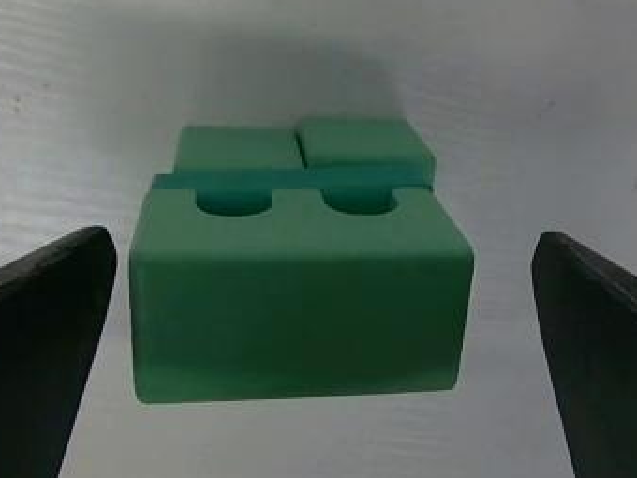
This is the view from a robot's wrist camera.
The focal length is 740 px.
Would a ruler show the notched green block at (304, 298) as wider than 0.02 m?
Yep

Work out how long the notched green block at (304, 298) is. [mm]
About 58 mm

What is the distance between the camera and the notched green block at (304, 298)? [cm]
About 12.6 cm

